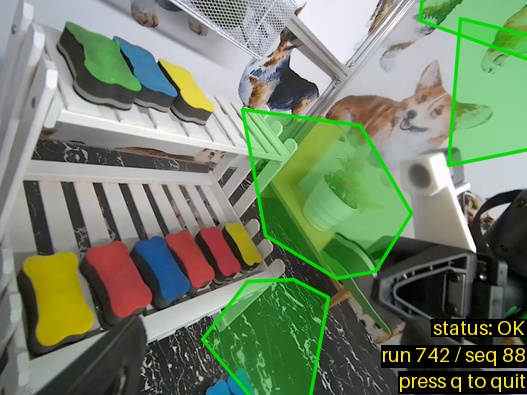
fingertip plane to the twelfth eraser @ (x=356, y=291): 8.5 centimeters
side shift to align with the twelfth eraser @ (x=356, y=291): right by 6.1 centimeters
